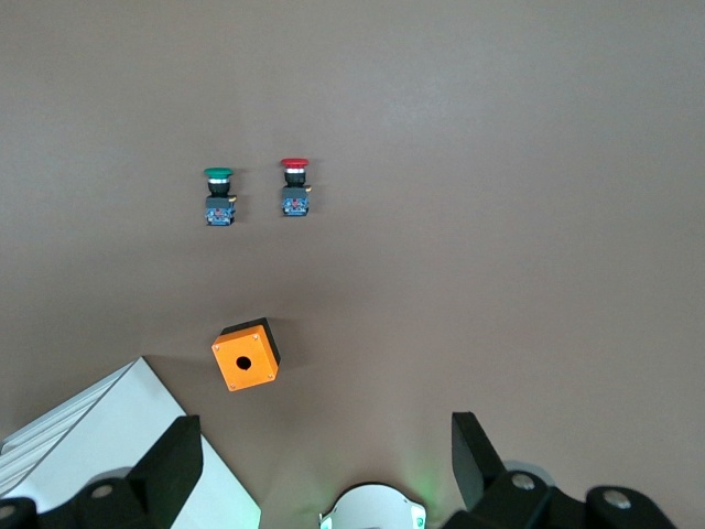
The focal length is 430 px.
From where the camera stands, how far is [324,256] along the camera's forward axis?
2.107 ft

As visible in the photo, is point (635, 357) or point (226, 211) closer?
point (226, 211)

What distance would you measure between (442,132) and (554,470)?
618mm

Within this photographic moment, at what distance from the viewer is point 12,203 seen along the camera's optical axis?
1.999ft

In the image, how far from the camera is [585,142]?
60.5 centimetres

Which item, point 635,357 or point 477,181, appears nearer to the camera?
point 477,181

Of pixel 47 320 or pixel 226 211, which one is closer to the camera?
pixel 226 211

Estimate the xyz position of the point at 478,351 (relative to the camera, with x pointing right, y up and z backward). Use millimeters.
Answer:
(200, -137, -688)

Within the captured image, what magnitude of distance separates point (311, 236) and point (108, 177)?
300 millimetres

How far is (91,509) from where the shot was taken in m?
0.097

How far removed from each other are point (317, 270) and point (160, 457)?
20.88 inches

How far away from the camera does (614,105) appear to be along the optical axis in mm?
592

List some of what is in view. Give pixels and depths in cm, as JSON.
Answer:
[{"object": "green button", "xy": [218, 197], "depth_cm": 59.4}, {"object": "white drawer cabinet", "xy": [111, 442], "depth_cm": 52.5}, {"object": "orange box", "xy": [245, 355], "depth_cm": 61.3}, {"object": "red button", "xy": [294, 187], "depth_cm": 59.4}]

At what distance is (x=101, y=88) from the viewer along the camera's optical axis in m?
0.573

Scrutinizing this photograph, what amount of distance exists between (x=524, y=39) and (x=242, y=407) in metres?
0.694

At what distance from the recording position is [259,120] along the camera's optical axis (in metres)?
0.589

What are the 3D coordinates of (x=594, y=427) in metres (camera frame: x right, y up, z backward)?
(0.414, -0.278, -0.731)

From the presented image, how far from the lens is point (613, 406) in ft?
2.365
